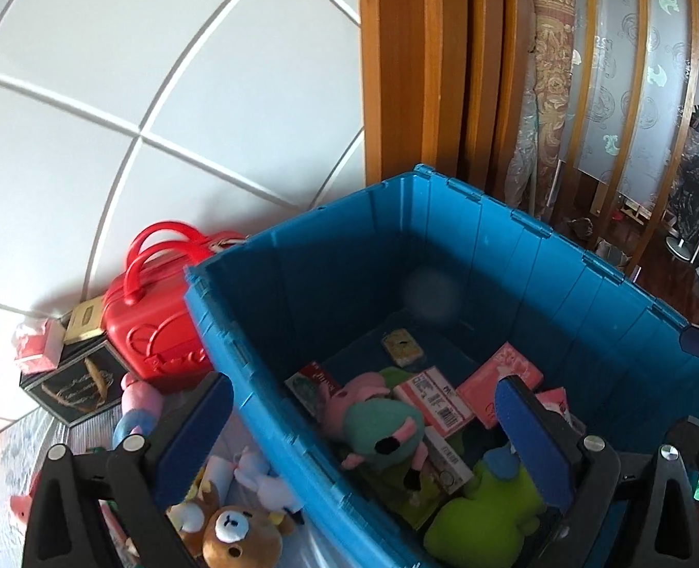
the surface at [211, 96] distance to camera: 46.0 centimetres
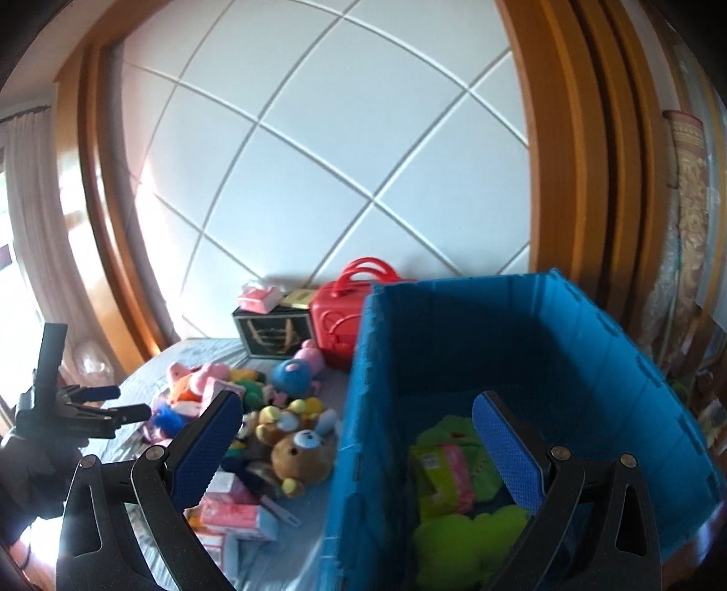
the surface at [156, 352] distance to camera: 107.1 centimetres
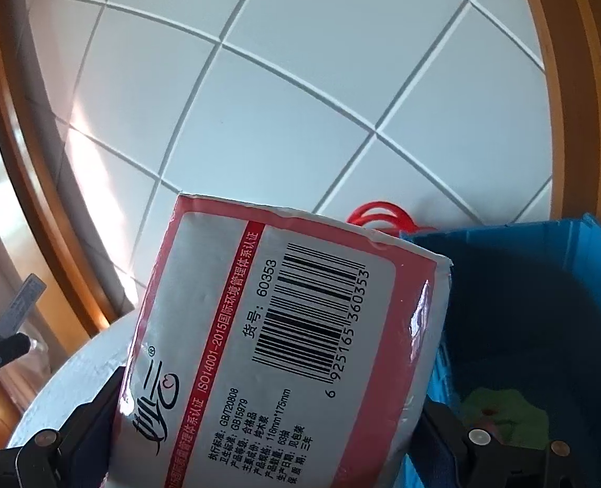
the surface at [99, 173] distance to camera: 90.0 centimetres
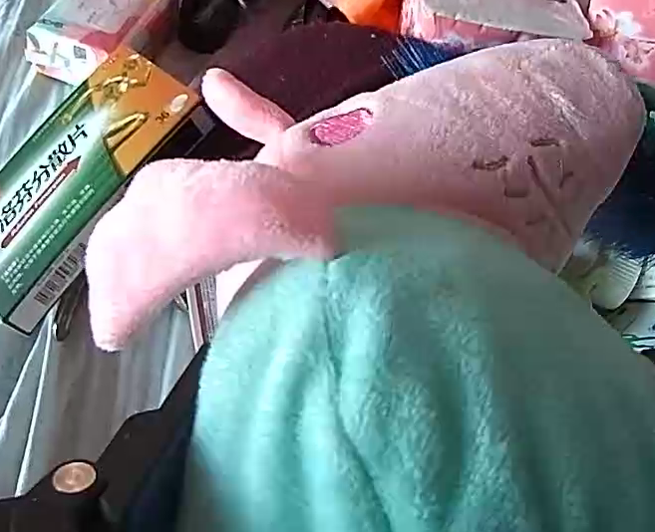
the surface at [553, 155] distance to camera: 12.1 centimetres
